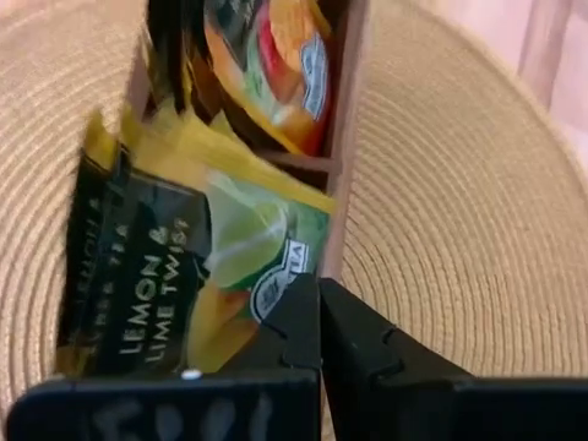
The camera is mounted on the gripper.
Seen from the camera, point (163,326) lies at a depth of 9.2 cm.
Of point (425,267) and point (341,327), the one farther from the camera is point (425,267).
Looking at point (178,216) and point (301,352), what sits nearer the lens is point (301,352).
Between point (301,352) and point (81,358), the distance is 5.0 cm.
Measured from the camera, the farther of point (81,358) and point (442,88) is point (442,88).
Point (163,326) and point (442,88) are 18.4 cm apart.
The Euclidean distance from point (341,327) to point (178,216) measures 4.7 cm.
